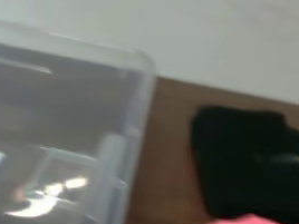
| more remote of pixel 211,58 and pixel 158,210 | Pixel 211,58 |
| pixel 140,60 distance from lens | 13.4 inches |
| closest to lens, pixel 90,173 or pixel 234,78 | Pixel 90,173 |
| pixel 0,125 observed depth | 15.5 inches |
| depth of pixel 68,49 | 13.7 inches |
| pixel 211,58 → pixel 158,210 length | 12.7 inches |
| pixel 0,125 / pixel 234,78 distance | 15.5 inches |
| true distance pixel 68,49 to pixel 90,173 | 5.2 inches |
